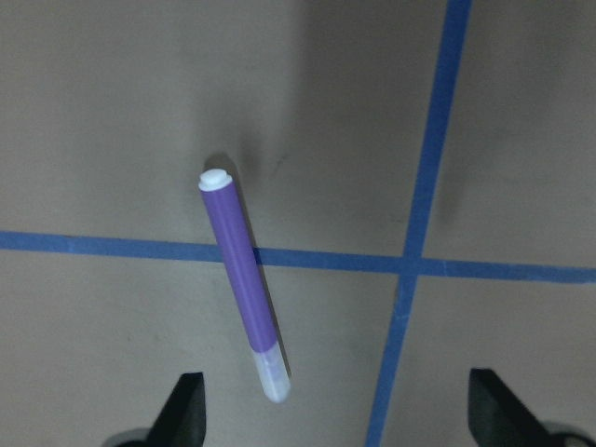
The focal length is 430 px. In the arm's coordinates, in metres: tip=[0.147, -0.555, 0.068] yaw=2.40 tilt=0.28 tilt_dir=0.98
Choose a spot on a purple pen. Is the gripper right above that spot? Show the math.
Purple pen: pixel (216, 185)
Going straight down, the gripper lands at: (318, 280)
Gap right in the image ≈ -0.046 m
Gap up in the image ≈ 0.058 m
Image right, in the arm's axes = (cos(yaw), sin(yaw)) = (cos(2.40), sin(2.40)) = (-0.737, 0.675)
Image up, in the arm's axes = (-sin(yaw), cos(yaw)) = (-0.675, -0.737)
Move = gap right × image right + gap up × image up = -0.046 × (-0.737, 0.675) + 0.058 × (-0.675, -0.737) = (-0.005, -0.074) m
Target = tip + move = (0.147, -0.555) + (-0.005, -0.074) = (0.142, -0.629) m
Distance to move = √((-0.005)² + (-0.074)²) = 0.074 m
Lined up (within 0.02 m)? 0.074 ≥ 0.02, so no
